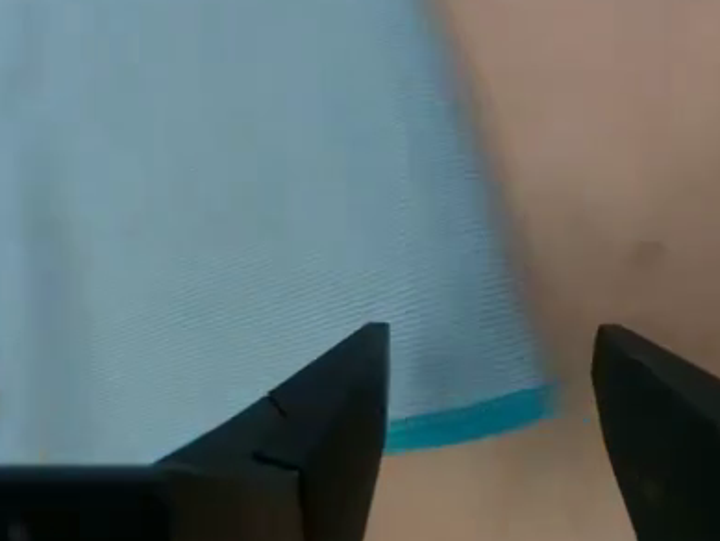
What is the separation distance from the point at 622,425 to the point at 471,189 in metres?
0.053

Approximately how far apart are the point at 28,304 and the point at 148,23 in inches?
4.02

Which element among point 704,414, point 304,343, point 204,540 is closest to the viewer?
point 204,540

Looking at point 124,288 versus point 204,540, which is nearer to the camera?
point 204,540

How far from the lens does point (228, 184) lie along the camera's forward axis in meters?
0.155

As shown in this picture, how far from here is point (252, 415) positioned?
0.241ft

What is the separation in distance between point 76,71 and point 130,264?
0.201 feet

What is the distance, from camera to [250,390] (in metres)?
0.159

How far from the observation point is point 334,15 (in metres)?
0.135

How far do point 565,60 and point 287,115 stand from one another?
2.63 inches

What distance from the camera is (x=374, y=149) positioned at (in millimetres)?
129

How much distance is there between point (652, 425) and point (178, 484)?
6.5 cm

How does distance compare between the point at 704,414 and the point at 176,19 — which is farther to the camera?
the point at 176,19

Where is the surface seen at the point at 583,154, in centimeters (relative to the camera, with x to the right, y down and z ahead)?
(4.2, -2.2, 10.7)

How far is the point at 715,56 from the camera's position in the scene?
3.69 inches

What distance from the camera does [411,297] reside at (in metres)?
0.128

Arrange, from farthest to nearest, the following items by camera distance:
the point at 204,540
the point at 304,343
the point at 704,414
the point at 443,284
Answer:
the point at 304,343 → the point at 443,284 → the point at 704,414 → the point at 204,540

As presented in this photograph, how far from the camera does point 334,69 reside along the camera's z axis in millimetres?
137

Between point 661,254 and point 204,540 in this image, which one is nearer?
point 204,540

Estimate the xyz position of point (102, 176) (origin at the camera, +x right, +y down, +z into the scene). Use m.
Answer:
(-0.074, -0.028, 0.186)

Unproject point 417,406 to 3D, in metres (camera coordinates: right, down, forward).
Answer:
(0.013, 0.029, 0.131)

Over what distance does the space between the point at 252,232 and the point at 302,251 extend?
0.016 metres

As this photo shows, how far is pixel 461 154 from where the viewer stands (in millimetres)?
119
